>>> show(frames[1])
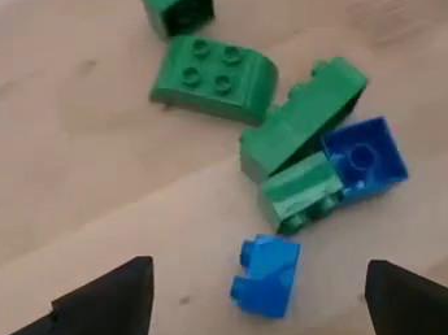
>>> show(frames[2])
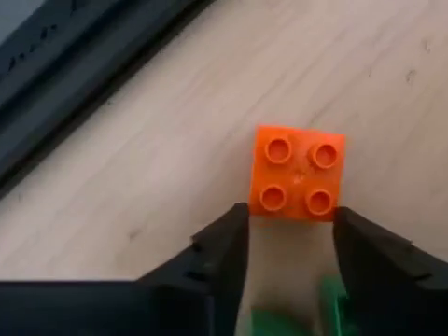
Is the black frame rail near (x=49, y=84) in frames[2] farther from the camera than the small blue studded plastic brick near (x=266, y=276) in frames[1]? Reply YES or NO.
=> NO
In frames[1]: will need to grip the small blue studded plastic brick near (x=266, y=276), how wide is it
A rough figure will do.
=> 2 cm
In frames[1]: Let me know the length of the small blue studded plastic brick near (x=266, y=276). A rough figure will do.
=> 3 cm
